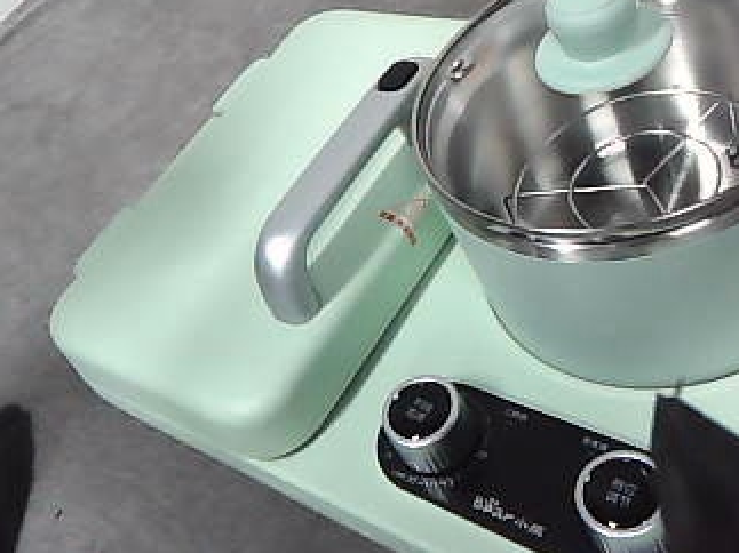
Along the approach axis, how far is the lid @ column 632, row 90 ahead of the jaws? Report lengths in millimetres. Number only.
280
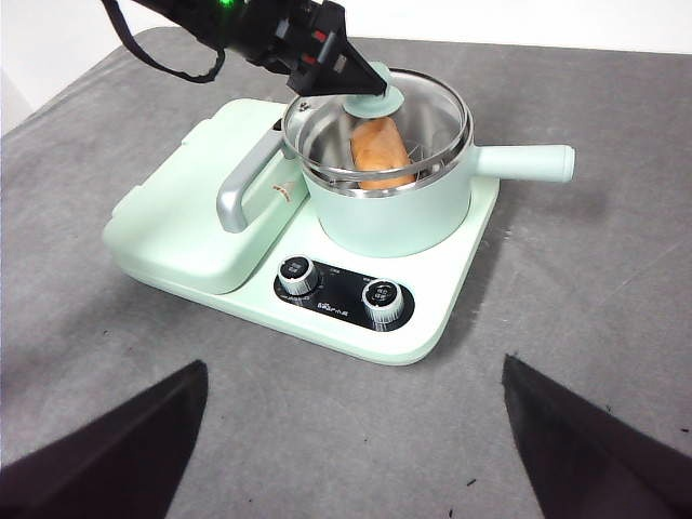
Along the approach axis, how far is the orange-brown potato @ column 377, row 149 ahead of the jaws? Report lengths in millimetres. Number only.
316
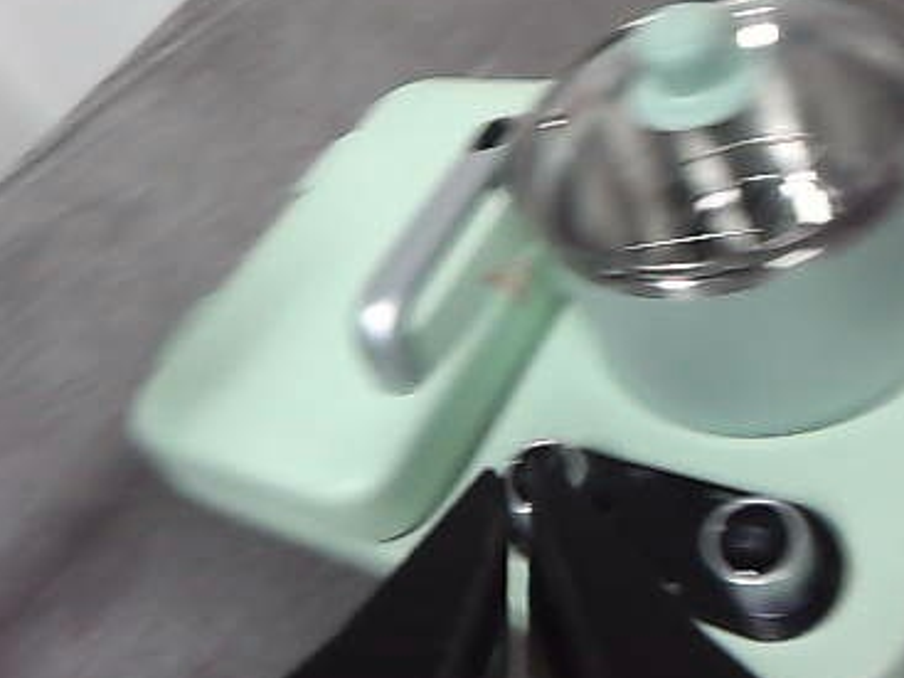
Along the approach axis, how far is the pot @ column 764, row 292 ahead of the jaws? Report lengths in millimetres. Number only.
218
